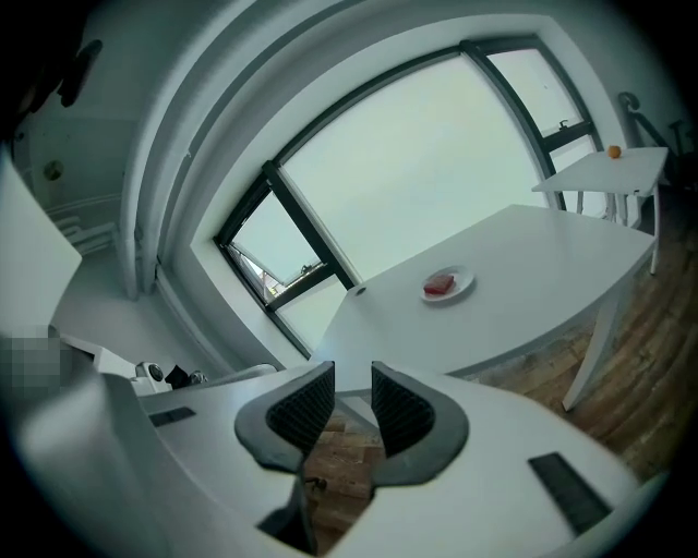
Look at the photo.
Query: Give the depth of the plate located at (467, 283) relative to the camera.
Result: approximately 31.7 centimetres
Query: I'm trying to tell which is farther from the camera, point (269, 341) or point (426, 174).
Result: point (269, 341)
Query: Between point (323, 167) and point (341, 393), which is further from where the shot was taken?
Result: point (323, 167)
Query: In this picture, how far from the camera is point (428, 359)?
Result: approximately 23.9 centimetres
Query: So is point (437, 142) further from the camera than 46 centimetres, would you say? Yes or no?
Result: yes
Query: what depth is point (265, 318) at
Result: approximately 140.9 centimetres
